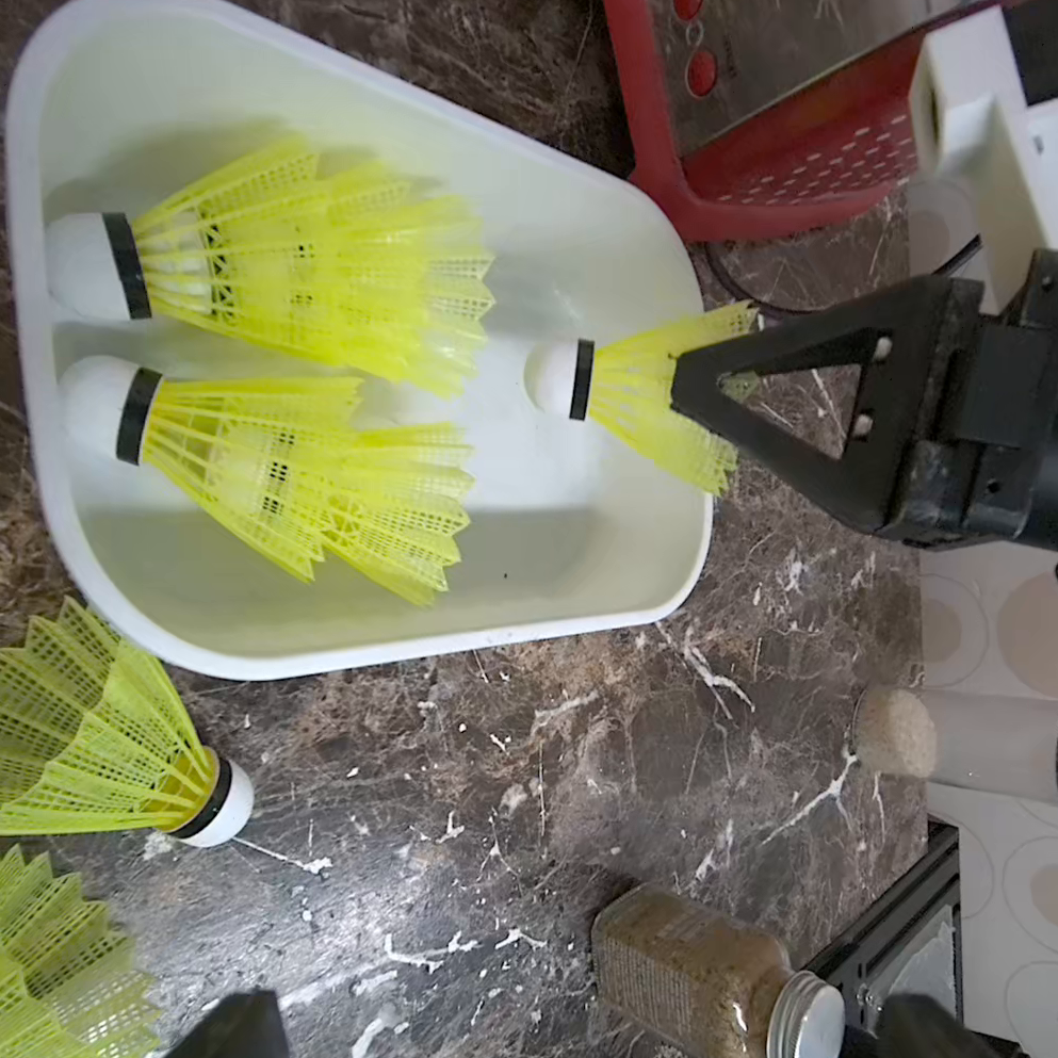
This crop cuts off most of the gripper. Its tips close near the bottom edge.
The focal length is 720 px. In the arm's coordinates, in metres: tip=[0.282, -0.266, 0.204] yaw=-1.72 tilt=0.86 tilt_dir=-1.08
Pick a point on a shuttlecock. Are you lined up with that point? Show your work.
Shuttlecock: pixel (21, 1013)
Going straight down, the gripper lands at: (199, 801)
Error right in the image ~ -0.045 m
Error up in the image ~ -0.035 m
Image right, in the arm's axes = (cos(yaw), sin(yaw)) = (cos(-1.72), sin(-1.72)) = (-0.149, -0.989)
Image up, in the arm's axes = (-sin(yaw), cos(yaw)) = (0.989, -0.149)
Move = error right * image right + error up * image up = -0.045 * (-0.149, -0.989) + (-0.035) * (0.989, -0.149) = (-0.028, 0.050) m
Target = tip + move = (0.282, -0.266) + (-0.028, 0.050) = (0.254, -0.216) m
Length of the move = sqrt((-0.028)**2 + 0.050**2) = 0.057 m
Lined up (within 0.02 m)? 0.057 >= 0.02, so no
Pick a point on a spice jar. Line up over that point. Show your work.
Spice jar: pixel (696, 974)
Going straight down, the gripper lands at: (199, 801)
Error right in the image ~ 0.192 m
Error up in the image ~ -0.098 m
Image right, in the arm's axes = (cos(yaw), sin(yaw)) = (cos(-1.72), sin(-1.72)) = (-0.149, -0.989)
Image up, in the arm's axes = (-sin(yaw), cos(yaw)) = (0.989, -0.149)
Move = error right * image right + error up * image up = 0.192 * (-0.149, -0.989) + (-0.098) * (0.989, -0.149) = (-0.126, -0.175) m
Target = tip + move = (0.282, -0.266) + (-0.126, -0.175) = (0.156, -0.441) m
Length of the move = sqrt((-0.126)**2 + (-0.175)**2) = 0.216 m
Already lined up (within 0.02 m)? 0.216 >= 0.02, so no
